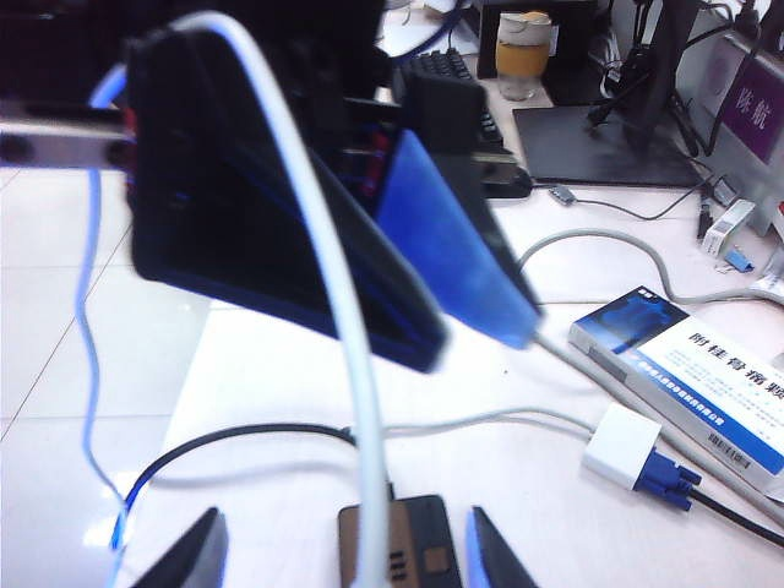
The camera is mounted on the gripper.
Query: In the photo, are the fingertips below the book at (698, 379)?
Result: Yes.
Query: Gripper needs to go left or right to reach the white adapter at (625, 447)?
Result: The answer is right.
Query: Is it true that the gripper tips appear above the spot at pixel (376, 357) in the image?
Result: No.
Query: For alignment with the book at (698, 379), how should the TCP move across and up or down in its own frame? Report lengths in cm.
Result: The alignment correction needed for the book at (698, 379) in the gripper's frame is 24.7 cm to the right and 21.7 cm down.
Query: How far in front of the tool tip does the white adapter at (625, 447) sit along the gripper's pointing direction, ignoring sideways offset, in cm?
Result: Estimated 23.7 cm.
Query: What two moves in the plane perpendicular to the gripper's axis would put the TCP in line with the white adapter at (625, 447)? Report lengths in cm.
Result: It's 17.3 cm to the right and 23.5 cm down in the gripper's frame.
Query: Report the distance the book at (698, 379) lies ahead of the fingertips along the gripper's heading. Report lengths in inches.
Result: 11.6 in.
